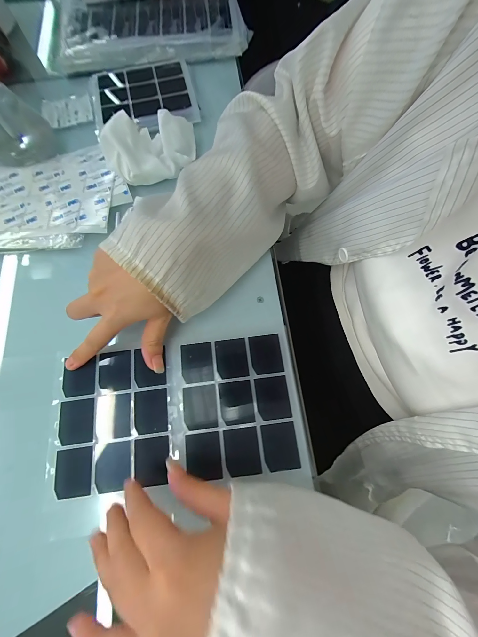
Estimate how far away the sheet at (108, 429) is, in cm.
23.5
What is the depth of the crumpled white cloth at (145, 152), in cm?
30.8
